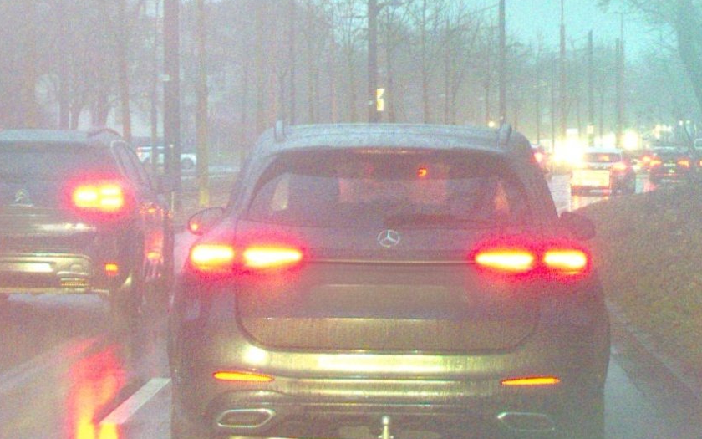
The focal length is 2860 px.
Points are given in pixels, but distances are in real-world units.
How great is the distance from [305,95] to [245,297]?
0.82 metres

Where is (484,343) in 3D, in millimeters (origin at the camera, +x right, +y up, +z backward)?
(523, -482, -11226)

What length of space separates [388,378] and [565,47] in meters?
1.47

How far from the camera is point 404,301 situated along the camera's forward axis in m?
11.2

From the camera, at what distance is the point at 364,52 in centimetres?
1127

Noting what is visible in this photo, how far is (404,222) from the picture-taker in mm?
11235

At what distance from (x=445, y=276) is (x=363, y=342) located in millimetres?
411

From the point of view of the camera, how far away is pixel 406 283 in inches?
444

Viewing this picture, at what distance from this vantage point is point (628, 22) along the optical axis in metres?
11.2

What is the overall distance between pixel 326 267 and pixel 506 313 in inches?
28.7

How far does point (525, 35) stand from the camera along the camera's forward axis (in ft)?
36.8

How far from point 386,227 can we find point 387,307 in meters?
0.31

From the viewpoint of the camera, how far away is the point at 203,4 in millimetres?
11183

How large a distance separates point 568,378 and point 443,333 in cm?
52

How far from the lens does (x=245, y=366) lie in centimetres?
1123

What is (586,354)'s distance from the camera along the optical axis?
1122cm

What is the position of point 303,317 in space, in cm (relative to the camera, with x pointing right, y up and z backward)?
(-18, -38, -1123)

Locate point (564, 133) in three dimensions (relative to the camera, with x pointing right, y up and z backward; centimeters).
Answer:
(84, 33, -1120)
